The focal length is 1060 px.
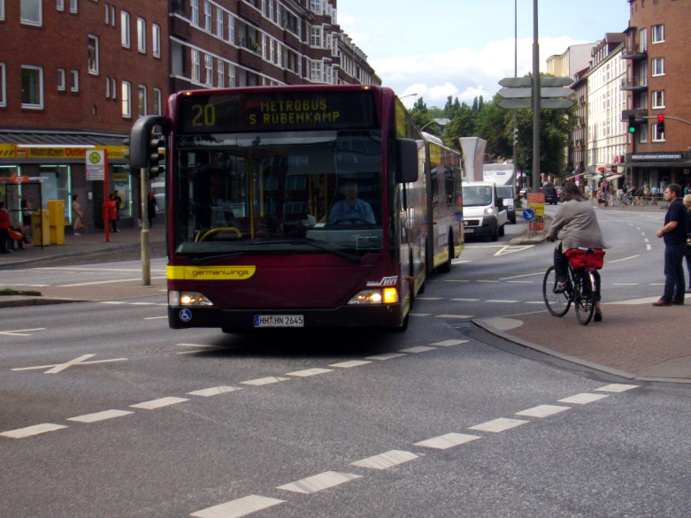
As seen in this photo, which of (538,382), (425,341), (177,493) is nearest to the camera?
(177,493)

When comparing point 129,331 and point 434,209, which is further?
point 434,209

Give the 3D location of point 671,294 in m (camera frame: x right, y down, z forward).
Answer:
(4.91, 0.54, 16.02)

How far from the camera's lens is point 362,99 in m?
11.3

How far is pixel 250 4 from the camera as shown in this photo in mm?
77249

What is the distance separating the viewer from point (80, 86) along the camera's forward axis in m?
46.5

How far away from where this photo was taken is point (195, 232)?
37.1ft

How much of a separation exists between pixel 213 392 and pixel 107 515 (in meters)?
3.97

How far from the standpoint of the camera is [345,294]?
1118 cm

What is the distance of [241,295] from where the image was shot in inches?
443

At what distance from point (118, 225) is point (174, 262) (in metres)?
38.0

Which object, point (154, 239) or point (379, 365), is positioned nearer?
point (379, 365)

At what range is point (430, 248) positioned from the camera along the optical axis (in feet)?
70.1

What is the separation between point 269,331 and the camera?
1413 cm

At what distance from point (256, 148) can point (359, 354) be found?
2.59m

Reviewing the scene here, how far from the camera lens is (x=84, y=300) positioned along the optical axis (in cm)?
1950

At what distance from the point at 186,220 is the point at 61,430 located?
376 cm

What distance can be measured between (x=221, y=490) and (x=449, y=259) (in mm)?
19832

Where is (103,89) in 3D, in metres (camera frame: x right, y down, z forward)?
(-11.20, -7.82, 49.40)

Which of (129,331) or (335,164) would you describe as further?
(129,331)

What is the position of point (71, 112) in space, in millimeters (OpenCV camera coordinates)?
(-11761, -6274, 45838)

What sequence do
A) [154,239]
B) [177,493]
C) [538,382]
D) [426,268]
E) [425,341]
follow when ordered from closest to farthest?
1. [177,493]
2. [538,382]
3. [425,341]
4. [426,268]
5. [154,239]

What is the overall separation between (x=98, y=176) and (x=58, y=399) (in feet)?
92.6
